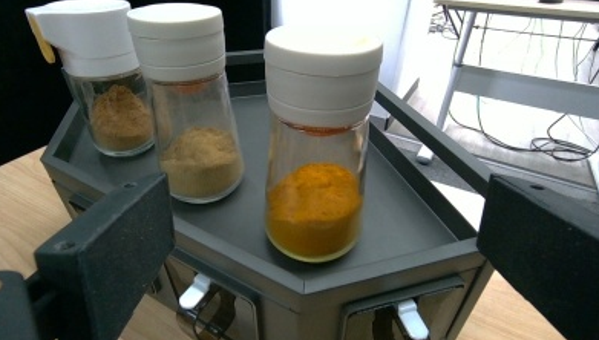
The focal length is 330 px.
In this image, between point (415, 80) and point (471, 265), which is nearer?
point (471, 265)

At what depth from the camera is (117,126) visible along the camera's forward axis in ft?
0.878

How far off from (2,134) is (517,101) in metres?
2.163

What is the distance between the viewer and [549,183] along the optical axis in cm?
158.0

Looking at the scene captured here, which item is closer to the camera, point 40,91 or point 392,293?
point 392,293

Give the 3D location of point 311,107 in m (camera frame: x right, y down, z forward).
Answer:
(0.005, -0.027, 0.146)

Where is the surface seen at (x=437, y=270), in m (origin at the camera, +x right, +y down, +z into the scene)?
(0.075, 0.054, 0.182)

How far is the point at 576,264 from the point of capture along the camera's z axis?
0.067 meters

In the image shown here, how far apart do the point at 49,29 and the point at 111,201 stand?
0.702ft

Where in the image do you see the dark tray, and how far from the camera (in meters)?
(411, 222), 0.231 meters

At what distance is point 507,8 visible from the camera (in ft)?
4.065

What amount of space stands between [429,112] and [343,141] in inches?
89.10

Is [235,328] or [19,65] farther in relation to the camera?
[19,65]

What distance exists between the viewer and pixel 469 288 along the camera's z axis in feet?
0.663

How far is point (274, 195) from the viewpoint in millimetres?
187

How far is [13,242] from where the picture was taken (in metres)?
0.345

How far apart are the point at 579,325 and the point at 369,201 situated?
0.591 ft

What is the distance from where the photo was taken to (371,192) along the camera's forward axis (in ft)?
0.839
